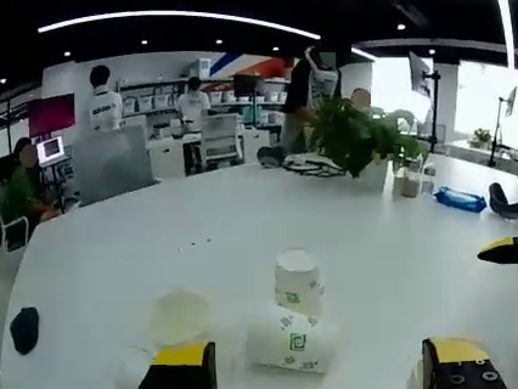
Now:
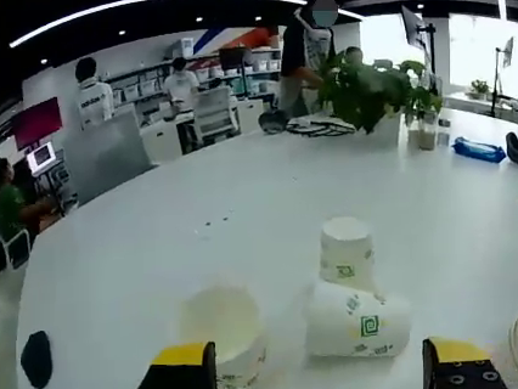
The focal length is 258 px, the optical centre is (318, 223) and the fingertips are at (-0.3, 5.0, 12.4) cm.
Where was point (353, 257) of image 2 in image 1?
[299, 286]
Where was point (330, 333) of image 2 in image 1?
[264, 344]
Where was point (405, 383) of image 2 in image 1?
out of view
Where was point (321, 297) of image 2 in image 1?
[263, 314]
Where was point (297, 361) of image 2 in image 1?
[240, 365]
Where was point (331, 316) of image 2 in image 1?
[267, 330]
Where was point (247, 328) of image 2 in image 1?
[195, 329]
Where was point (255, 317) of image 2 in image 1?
[204, 321]
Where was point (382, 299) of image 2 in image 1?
[314, 322]
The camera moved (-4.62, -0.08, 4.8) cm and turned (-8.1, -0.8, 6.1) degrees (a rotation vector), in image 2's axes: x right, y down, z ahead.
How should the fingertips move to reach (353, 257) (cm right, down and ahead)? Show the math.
Same point in image 1: (299, 286)
Lens distortion: small
With the camera's turn undone = (299, 286) rotated by (8.1, 0.8, -6.1) degrees = (308, 250)
Disparity in x = 308 - 353 = -45 px
Pixels from centre = 308 - 318 = -10 px
Depth = (focal length * move right - pixels from centre * move ahead) / disparity = (258 * (-4.62) - (-10) * 4.8) / (-45) = (-1191.96 - (-48)) / (-45) = -1143.96 / (-45) = 25.4 cm
Right of the camera = (x - centre x) * depth / focal length = (353 - 318) * 25.4 / 258 = 3.4 cm
Down from the camera = (y - centre y) * depth / focal length = (257 - 223) * 25.4 / 258 = 3.3 cm
From the fingertips = (right, down, depth) - fingertips = (3.4, 3.3, 25.4) - (-0.3, 5.0, 12.4) = (3.7, -1.7, 13.0) cm
Between the fingers? no
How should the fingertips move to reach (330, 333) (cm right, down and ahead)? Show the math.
Same point in image 1: (264, 344)
Lens distortion: too large to triangulate
Estimated depth: about 18.9 cm
Right of the camera: about 0.9 cm
Down from the camera: about 8.7 cm
From the fingertips = (right, down, depth) - fingertips = (0.9, 8.7, 18.9) - (-0.3, 5.0, 12.4) = (1.2, 3.7, 6.5) cm
Between the fingers? no
